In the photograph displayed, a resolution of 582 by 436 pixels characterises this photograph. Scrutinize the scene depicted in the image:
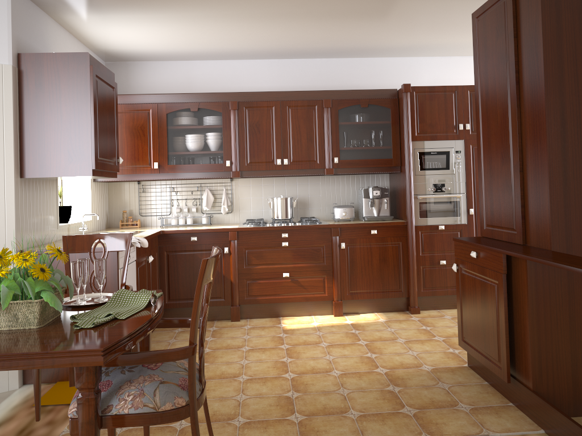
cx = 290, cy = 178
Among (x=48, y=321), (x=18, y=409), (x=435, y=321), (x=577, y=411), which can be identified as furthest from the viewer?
(x=435, y=321)

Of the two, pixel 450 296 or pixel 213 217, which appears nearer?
pixel 450 296

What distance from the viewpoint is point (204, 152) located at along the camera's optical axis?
453cm

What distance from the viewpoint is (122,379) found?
1.49 metres

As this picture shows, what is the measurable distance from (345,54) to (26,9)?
281 cm

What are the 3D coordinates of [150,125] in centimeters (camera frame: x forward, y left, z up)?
(451, 126, 47)

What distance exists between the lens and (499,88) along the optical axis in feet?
9.27

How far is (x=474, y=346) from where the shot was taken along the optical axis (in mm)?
2894

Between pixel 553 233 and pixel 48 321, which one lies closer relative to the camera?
pixel 48 321

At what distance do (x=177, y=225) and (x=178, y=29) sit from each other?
1883 millimetres

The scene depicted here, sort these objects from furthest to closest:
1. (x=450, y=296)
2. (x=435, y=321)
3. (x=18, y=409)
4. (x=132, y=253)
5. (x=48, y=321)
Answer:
(x=450, y=296) > (x=435, y=321) > (x=132, y=253) > (x=18, y=409) > (x=48, y=321)

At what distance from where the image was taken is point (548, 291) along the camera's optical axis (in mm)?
2401

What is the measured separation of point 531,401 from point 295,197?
2.99 meters

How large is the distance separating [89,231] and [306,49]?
2.55 metres

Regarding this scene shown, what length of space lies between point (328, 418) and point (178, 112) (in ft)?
9.74

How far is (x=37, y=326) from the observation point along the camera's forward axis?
4.76 ft

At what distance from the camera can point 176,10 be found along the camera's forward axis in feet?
11.8

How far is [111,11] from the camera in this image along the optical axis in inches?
141

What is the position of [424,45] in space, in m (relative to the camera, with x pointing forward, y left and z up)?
(4.71, -1.25, 1.25)

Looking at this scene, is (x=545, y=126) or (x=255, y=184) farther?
(x=255, y=184)

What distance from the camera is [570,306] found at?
2407 millimetres

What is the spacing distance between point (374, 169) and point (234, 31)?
175 centimetres

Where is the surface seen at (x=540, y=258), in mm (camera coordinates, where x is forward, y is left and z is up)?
(2183, -1085, -349)
